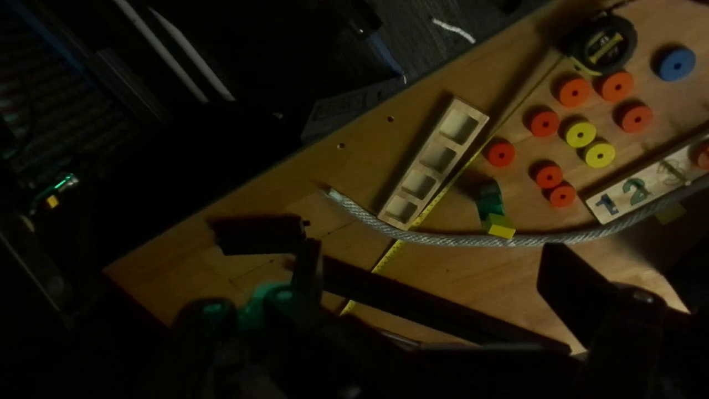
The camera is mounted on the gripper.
measured depth of the counter at pixel 360,172: 61.5 centimeters.
farther object (the point at 653,216 | the tape measure at pixel 604,45): The point at 653,216.
the four-hollow wooden tray at pixel 428,172 distance to camera: 58.8 centimeters.
the tape measure at pixel 604,45 to the four-hollow wooden tray at pixel 428,172 straight line: 25.4 centimeters.
farther item, the point at 266,256 vs the wooden peg board at pixel 651,184: The point at 266,256.
the point at 188,248 depth: 75.1 centimeters.
